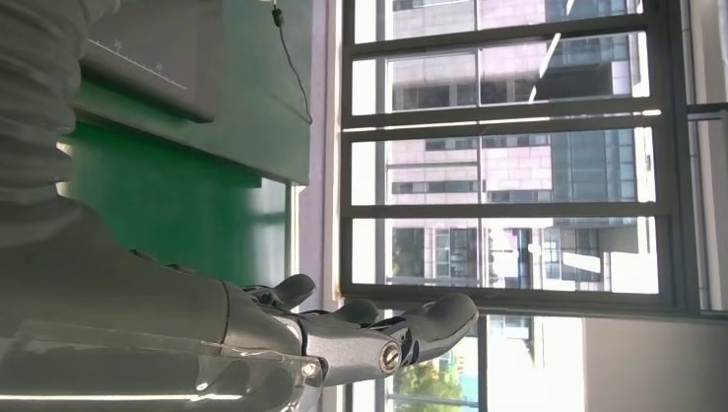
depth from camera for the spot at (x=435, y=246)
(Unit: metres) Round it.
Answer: 2.73
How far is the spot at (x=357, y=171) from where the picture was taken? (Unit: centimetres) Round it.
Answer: 295
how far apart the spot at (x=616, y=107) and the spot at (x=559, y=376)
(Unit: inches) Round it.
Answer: 62
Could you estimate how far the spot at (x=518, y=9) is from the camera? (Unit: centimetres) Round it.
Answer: 278
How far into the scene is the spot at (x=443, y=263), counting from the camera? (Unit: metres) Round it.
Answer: 2.70
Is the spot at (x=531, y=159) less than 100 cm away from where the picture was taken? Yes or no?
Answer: no
